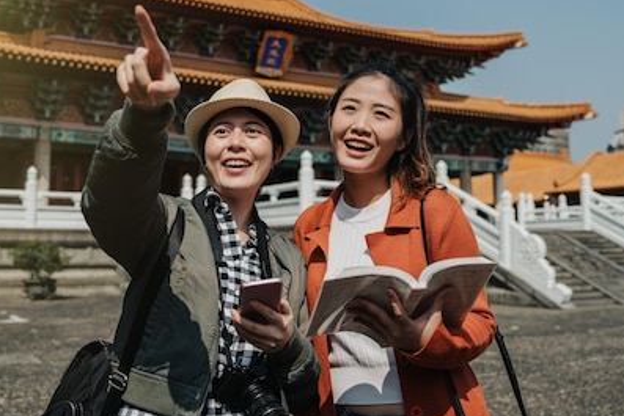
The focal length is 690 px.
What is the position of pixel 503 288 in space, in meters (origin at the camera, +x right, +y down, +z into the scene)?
(3.39, 1.41, 12.73)

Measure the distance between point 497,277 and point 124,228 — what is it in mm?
11968

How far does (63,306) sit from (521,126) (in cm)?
1519

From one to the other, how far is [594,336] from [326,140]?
1213 centimetres

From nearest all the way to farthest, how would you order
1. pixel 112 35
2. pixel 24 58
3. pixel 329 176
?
pixel 24 58
pixel 112 35
pixel 329 176

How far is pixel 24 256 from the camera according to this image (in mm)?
12367

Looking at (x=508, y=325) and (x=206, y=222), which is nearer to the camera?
(x=206, y=222)

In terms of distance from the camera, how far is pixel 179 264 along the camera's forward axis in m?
1.61

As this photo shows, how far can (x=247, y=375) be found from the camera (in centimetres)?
165

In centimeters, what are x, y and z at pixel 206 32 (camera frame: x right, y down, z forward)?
(-280, -468, 1806)

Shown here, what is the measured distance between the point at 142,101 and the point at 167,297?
18.7 inches

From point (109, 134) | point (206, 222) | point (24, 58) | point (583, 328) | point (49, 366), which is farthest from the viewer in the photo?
point (24, 58)

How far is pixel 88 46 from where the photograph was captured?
16.9 meters

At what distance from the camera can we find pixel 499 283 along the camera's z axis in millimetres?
12894

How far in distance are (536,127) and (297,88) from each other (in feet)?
28.7

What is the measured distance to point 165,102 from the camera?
140 cm

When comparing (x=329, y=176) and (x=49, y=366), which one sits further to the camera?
(x=329, y=176)

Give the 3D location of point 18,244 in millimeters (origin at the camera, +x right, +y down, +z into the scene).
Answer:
(-5937, 735, 13656)

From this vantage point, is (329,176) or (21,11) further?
(329,176)

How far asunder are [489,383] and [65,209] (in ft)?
35.5

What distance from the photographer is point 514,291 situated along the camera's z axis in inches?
490

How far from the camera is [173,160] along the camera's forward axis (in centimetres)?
1946

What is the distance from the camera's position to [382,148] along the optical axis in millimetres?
1845
